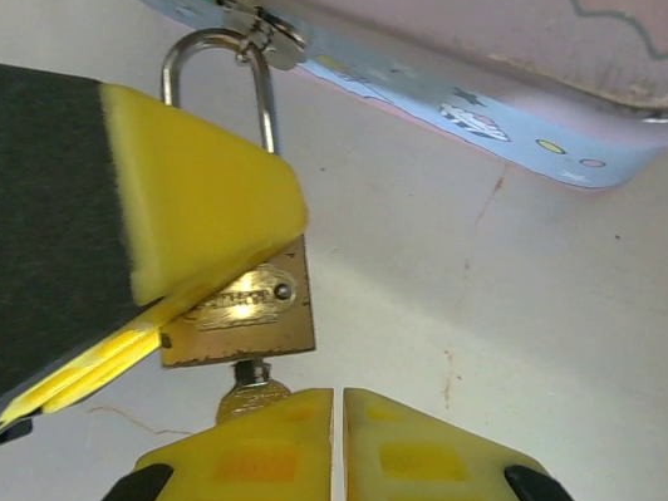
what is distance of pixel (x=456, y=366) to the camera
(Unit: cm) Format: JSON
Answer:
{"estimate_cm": 13.4}
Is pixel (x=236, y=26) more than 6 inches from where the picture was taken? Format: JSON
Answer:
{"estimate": false}
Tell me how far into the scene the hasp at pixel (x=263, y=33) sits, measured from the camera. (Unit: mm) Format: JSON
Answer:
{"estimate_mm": 104}
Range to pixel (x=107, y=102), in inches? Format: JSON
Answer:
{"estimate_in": 2.9}
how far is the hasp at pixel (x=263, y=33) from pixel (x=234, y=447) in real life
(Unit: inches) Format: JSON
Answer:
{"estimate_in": 3.2}
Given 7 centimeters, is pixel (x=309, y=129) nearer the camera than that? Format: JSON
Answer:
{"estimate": false}
